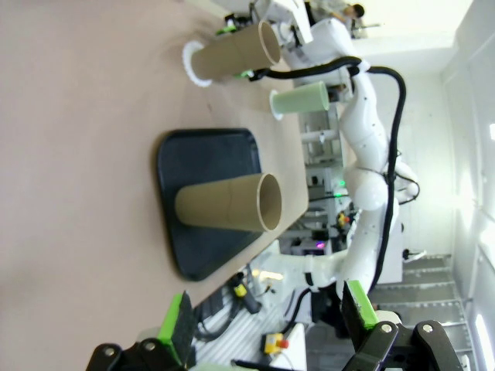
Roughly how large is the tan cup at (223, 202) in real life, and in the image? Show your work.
Actual size ≈ 16.8 cm
Opposite edges: (175, 202), (281, 202)
Size in pixels = 281 - 175 = 106 px
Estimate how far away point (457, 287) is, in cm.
370.8
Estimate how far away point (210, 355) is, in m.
0.722
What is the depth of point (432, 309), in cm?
353.9
